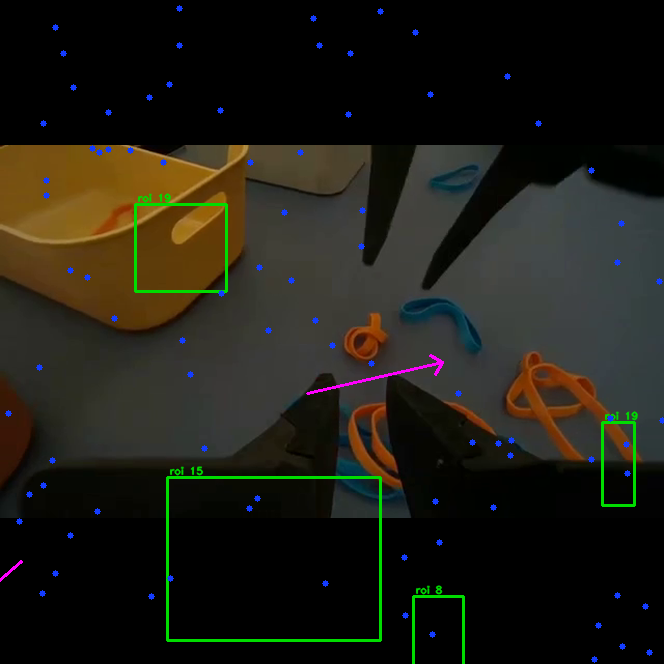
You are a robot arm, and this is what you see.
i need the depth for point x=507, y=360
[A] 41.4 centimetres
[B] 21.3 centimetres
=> [B]
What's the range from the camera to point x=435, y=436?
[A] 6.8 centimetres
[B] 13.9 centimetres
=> [A]
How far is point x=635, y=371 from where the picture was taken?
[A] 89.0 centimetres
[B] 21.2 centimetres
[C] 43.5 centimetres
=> [B]
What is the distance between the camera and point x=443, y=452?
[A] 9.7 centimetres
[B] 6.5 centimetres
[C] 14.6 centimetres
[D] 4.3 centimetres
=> [B]
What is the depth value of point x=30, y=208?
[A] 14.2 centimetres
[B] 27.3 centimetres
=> [B]
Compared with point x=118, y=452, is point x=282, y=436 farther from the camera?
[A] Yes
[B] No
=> [B]
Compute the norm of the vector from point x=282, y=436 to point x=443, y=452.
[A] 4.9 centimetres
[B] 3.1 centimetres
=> [B]
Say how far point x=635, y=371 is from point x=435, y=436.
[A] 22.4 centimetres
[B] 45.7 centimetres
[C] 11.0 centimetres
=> [A]
